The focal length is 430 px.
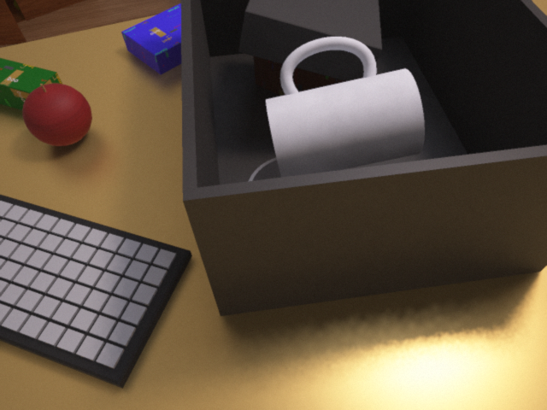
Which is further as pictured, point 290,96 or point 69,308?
point 69,308

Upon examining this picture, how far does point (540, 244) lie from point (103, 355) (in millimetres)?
371

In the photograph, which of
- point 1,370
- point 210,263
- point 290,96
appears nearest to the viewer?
point 210,263

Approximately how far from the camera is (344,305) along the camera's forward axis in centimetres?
39.0

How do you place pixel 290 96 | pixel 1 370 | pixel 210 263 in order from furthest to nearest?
pixel 1 370 > pixel 290 96 > pixel 210 263

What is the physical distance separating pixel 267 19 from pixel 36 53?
0.43 m

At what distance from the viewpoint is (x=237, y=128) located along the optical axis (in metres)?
0.53

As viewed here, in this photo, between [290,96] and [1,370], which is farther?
[1,370]

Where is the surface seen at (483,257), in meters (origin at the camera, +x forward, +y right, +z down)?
(0.364, 0.176, 0.044)

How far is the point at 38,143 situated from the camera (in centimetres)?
52.8

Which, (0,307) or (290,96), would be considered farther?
(0,307)

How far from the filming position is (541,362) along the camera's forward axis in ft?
1.16

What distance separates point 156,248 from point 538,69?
14.58 inches

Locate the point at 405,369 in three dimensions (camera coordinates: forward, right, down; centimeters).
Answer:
(35.4, 10.8, 13.5)

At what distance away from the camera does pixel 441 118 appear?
0.53 meters

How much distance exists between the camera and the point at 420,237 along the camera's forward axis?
322 millimetres

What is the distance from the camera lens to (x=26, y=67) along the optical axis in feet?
1.83

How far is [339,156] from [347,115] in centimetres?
3.2

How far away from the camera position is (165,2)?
216.3 centimetres

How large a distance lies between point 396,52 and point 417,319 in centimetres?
39.6

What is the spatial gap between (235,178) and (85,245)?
0.17m

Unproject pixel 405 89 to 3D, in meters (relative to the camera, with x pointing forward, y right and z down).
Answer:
(0.319, 0.097, -0.086)

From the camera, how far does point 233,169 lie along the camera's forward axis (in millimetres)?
488
